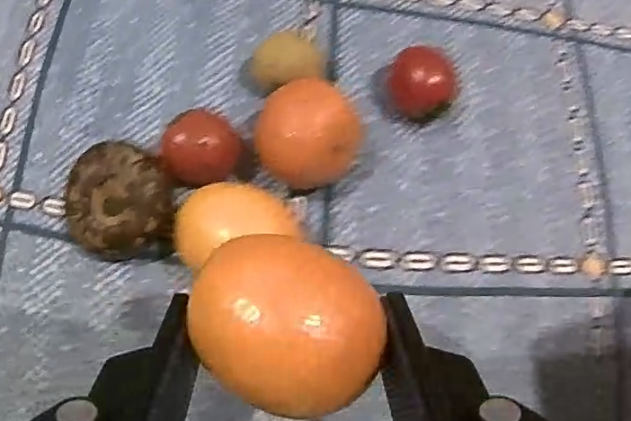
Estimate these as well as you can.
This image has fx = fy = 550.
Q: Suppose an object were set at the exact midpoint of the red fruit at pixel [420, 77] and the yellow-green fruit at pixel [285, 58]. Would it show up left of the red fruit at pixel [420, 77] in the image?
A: yes
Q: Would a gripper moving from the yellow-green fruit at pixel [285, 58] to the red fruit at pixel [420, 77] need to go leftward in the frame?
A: no
